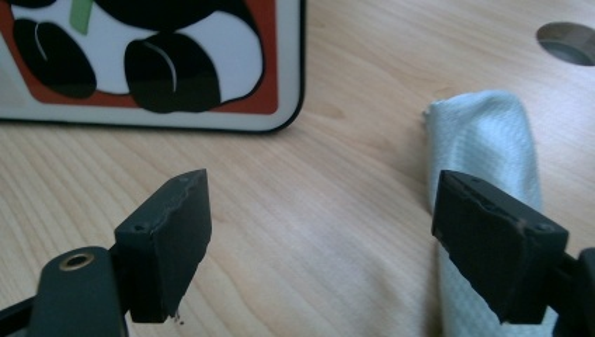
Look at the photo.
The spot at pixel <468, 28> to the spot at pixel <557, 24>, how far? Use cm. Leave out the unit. 6.6
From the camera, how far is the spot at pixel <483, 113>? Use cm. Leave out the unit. 14.1
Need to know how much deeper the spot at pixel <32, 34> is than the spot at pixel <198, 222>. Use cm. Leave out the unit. 6.6
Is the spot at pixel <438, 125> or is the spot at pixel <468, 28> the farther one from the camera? spot at pixel <468, 28>
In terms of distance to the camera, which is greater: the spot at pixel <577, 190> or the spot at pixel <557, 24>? spot at pixel <557, 24>
